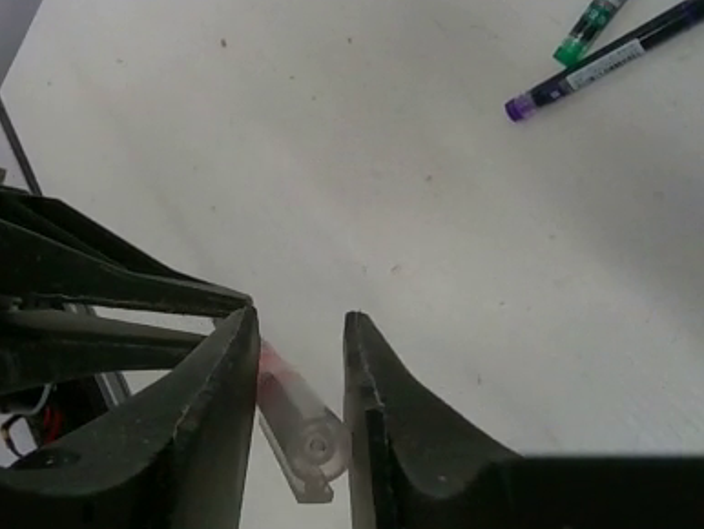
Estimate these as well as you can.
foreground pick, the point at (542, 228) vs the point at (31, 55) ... the point at (542, 228)
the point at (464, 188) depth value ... 32.2 cm
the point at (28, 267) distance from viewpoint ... 17.5 cm
